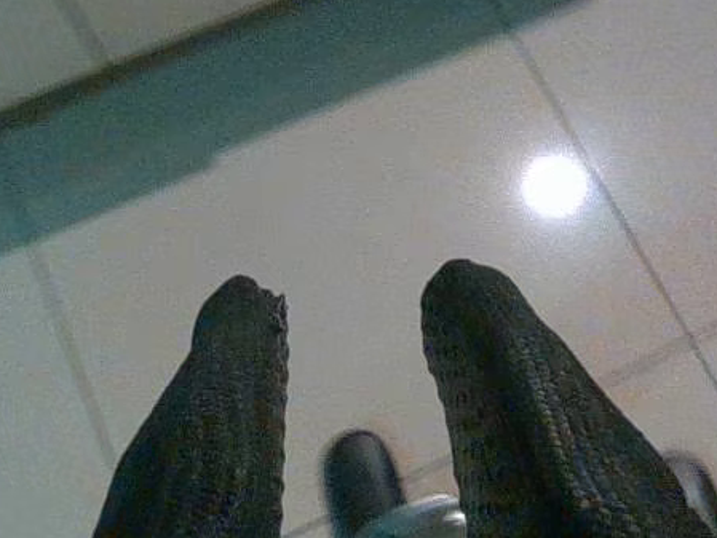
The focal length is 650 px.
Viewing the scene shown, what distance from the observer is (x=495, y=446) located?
0.238 ft

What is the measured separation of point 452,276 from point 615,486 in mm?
38

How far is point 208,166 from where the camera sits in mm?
675

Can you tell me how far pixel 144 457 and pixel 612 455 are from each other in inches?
1.79

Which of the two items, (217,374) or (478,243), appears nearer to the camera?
(217,374)

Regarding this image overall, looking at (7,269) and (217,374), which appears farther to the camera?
(7,269)

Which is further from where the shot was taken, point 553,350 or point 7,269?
point 7,269

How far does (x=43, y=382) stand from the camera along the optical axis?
623mm

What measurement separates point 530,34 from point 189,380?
77.0 centimetres

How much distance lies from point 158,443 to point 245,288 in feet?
0.10

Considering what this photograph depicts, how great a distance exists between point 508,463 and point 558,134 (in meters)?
0.71

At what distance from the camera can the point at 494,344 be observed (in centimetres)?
7.7

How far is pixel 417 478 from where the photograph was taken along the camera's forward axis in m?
0.63

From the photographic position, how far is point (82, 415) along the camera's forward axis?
0.62m

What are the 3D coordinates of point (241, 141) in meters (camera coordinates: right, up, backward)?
(-0.124, 0.136, -0.684)

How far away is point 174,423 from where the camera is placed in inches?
2.61

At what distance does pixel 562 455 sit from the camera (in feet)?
0.21

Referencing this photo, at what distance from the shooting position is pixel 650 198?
0.73 m

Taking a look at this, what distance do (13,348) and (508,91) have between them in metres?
0.59

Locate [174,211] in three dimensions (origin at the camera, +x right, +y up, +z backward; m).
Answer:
(-0.191, 0.060, -0.665)

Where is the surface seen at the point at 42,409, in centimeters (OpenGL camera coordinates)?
(-31.0, -13.8, -61.8)
